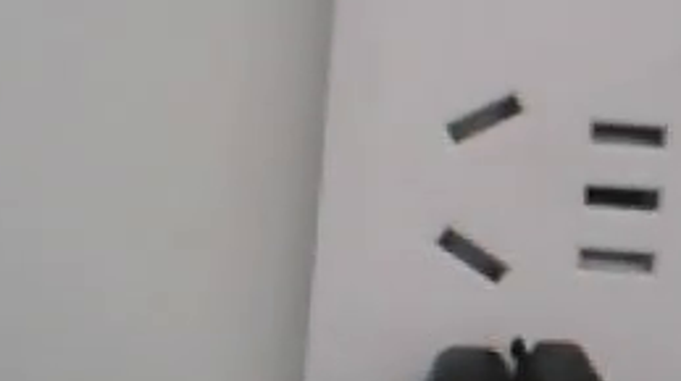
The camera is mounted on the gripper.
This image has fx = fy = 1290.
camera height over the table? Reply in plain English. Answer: The camera is 15.3 centimetres above the table.
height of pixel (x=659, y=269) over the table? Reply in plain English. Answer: Measured up from the table, pixel (x=659, y=269) is at 2.3 centimetres.
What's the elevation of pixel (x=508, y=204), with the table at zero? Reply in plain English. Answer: Pixel (x=508, y=204) is 2.2 centimetres above the table.
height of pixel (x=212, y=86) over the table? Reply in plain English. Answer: Pixel (x=212, y=86) is 0.0 centimetres above the table.
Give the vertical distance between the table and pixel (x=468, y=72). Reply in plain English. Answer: Pixel (x=468, y=72) is 2.2 centimetres above the table.
